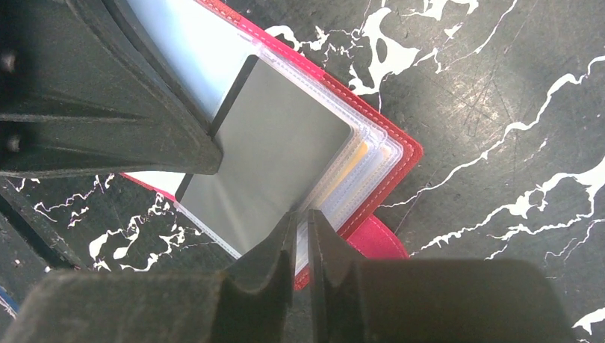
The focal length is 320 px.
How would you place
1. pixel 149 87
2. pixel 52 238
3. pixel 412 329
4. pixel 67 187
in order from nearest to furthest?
pixel 412 329 → pixel 149 87 → pixel 67 187 → pixel 52 238

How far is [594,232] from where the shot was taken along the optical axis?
0.14 metres

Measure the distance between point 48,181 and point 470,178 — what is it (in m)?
0.26

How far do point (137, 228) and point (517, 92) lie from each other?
21.9 cm

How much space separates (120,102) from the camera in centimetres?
11.8

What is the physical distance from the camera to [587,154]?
131mm

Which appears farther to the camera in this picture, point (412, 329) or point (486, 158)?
point (486, 158)

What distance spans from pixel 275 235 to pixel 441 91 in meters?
0.09

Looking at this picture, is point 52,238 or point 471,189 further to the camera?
point 52,238

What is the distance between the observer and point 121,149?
13.0 centimetres

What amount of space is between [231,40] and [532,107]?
12.9 cm

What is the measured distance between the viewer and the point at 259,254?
0.09 m

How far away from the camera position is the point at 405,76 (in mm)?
142

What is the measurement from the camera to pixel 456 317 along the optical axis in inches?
1.18

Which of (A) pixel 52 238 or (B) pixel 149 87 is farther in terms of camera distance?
(A) pixel 52 238

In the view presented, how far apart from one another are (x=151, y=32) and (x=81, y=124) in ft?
0.16

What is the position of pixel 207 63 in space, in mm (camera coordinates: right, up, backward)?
(-42, 47, -142)

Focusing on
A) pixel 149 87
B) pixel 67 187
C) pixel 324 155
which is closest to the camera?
pixel 149 87

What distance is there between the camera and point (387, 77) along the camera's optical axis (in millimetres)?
144

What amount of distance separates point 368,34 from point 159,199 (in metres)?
0.15

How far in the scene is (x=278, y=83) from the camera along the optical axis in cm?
13.9

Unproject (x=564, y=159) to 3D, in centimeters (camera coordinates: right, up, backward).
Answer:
(11.0, 0.5, -13.4)

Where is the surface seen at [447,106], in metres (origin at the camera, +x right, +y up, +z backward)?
(0.063, 0.028, -0.140)
